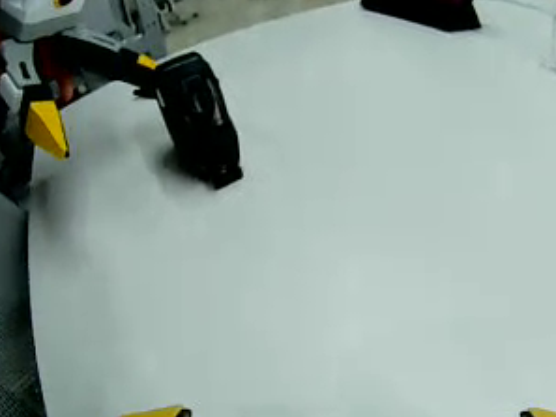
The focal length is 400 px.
depth reading for the distant tape measure seen at (199, 115) (inches)	11.2
nearer of the spot at pixel (182, 21) and the spot at pixel (452, 144)	spot at pixel (452, 144)
camera-nearest of the spot at pixel (47, 180) and the spot at pixel (102, 273)	spot at pixel (102, 273)
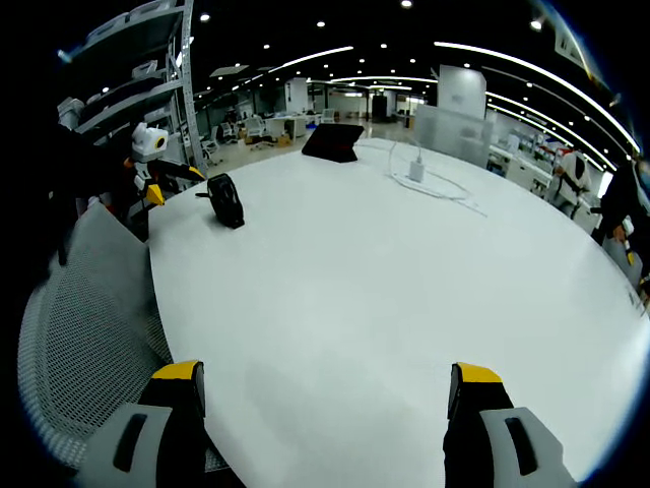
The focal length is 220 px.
depth reading for the tape measure seen at (223, 199) (inches)	13.3
nearer of the spot at pixel (344, 88) and the spot at pixel (355, 170)	spot at pixel (355, 170)
camera-nearest of the spot at pixel (375, 276) and the spot at pixel (262, 198)	spot at pixel (375, 276)
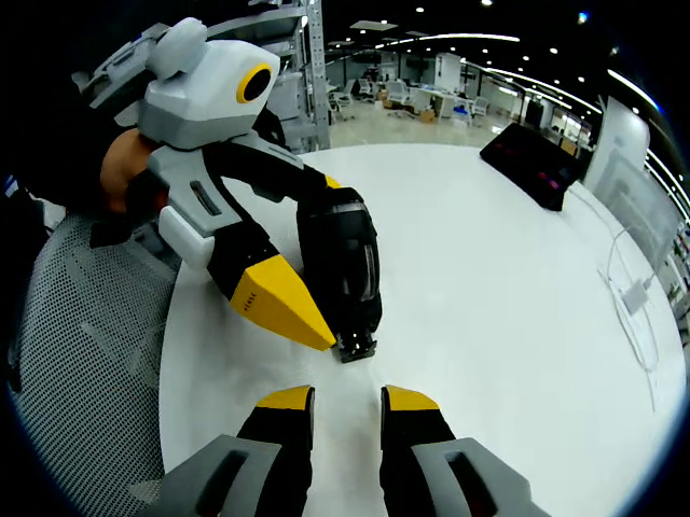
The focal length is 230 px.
depth reading for the spot at pixel (473, 154) (inches)	16.8
camera-nearest of the electric shaver seen at (344, 260) and the spot at pixel (502, 123)	electric shaver seen at (344, 260)
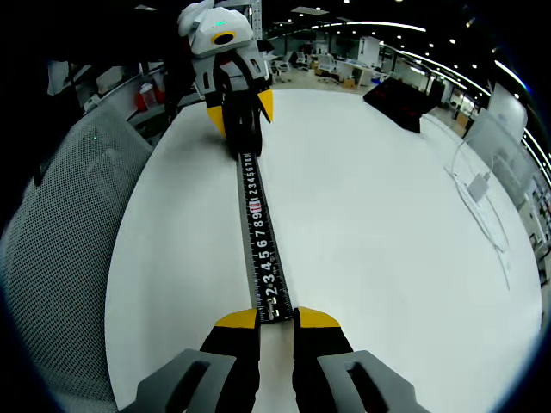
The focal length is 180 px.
depth reading for the blade seen at (261, 250) (inches)	5.8
camera-nearest of the spot at pixel (389, 275) and the spot at pixel (298, 211)	spot at pixel (389, 275)
